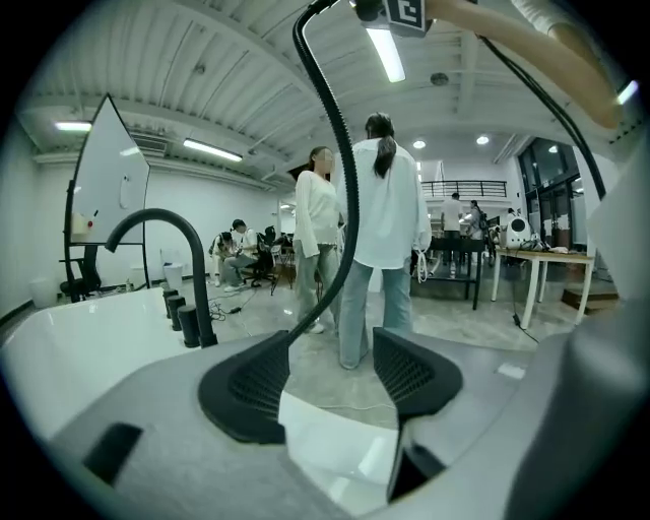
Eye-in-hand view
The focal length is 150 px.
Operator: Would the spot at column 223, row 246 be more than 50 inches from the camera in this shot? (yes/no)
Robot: yes
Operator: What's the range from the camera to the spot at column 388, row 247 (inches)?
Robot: 27.9 inches
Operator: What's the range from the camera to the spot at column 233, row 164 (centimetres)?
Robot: 316.2 centimetres
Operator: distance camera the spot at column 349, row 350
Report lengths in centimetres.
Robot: 83.0 centimetres
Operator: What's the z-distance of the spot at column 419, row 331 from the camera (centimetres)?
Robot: 121.7 centimetres
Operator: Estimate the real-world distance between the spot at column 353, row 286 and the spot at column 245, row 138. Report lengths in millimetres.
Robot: 3303 millimetres
